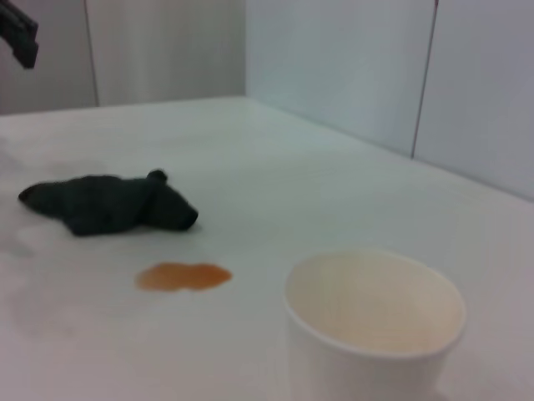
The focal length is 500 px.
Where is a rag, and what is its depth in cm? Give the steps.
Pixel: (109, 203)
Edges: (27, 207), (185, 199)
Size in the image = √((185 − 27)² + (207 − 199)²) = 158 px
Physical size ≈ 13.5 cm
Depth = focal length × physical size / size in the image = 500 × 13.5 / 158 = 42.7 cm
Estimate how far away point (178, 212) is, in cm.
39.4
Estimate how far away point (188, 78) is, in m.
1.268
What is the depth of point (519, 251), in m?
0.403
